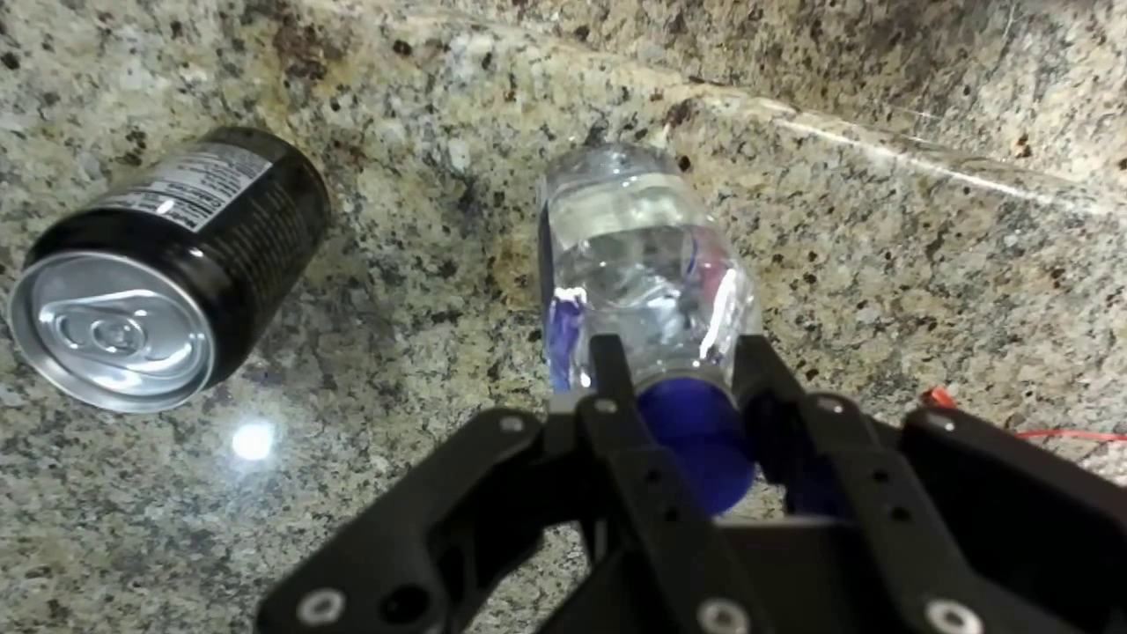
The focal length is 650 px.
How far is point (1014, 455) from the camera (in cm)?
11.0
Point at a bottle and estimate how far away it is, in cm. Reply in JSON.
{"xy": [647, 283], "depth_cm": 18.3}
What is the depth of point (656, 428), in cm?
14.7
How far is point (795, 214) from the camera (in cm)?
31.6
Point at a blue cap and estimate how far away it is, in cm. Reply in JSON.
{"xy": [690, 416], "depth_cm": 14.7}
